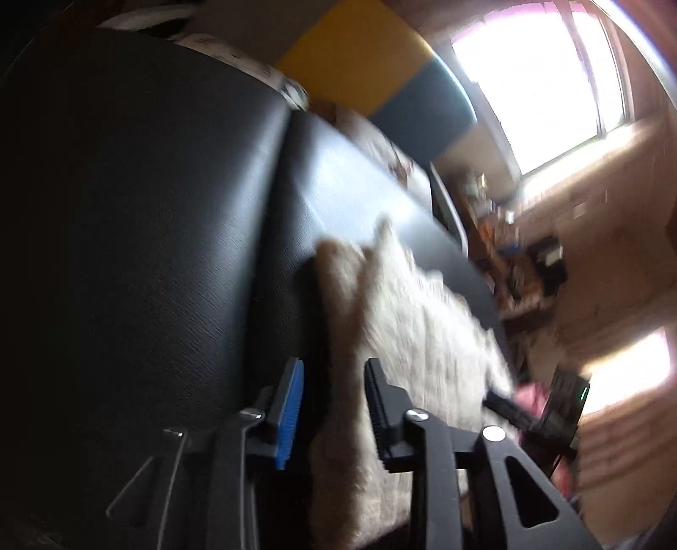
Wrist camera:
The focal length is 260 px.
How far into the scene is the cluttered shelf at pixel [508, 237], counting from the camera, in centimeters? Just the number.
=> 152.5
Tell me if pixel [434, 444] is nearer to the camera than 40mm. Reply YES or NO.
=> NO
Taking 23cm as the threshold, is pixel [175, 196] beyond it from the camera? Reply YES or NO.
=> NO
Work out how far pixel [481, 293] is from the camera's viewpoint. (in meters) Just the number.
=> 0.614
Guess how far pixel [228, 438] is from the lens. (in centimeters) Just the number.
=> 6.3
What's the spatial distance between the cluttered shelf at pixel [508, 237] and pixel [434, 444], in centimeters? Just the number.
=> 195.5
